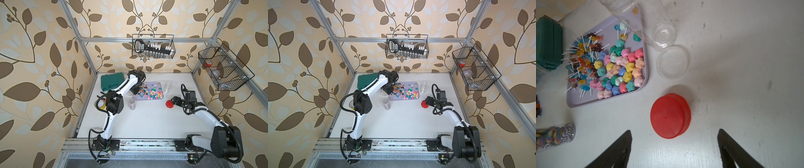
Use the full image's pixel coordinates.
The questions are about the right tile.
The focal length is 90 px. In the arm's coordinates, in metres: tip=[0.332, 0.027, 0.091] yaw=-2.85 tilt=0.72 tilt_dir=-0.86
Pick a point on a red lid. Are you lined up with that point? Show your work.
Red lid: pixel (670, 115)
Going straight down, the gripper lands at: (684, 123)
Offset right in the picture ≈ -0.024 m
Offset up in the picture ≈ 0.011 m
Picture right, in the arm's axes = (cos(yaw), sin(yaw)) = (cos(-2.85), sin(-2.85)) = (-0.958, -0.287)
Picture up, in the arm's axes = (-sin(yaw), cos(yaw)) = (0.287, -0.958)
Move = offset right × picture right + offset up × picture up = -0.024 × (-0.958, -0.287) + 0.011 × (0.287, -0.958) = (0.026, -0.004) m
Target = tip + move = (0.332, 0.027) + (0.026, -0.004) = (0.358, 0.023) m
Length of the move = √(0.026² + (-0.004)²) = 0.026 m
Lined up (within 0.02 m)? 0.026 ≥ 0.02, so no
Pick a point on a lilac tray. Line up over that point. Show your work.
Lilac tray: pixel (583, 100)
Going straight down, the gripper lands at: (684, 123)
Offset right in the picture ≈ -0.317 m
Offset up in the picture ≈ 0.032 m
Picture right, in the arm's axes = (cos(yaw), sin(yaw)) = (cos(-2.85), sin(-2.85)) = (-0.958, -0.287)
Picture up, in the arm's axes = (-sin(yaw), cos(yaw)) = (0.287, -0.958)
Move = offset right × picture right + offset up × picture up = -0.317 × (-0.958, -0.287) + 0.032 × (0.287, -0.958) = (0.313, 0.060) m
Target = tip + move = (0.332, 0.027) + (0.313, 0.060) = (0.645, 0.087) m
Length of the move = √(0.313² + 0.060²) = 0.319 m
Lined up before moving (within 0.02 m)? 0.319 ≥ 0.02, so no
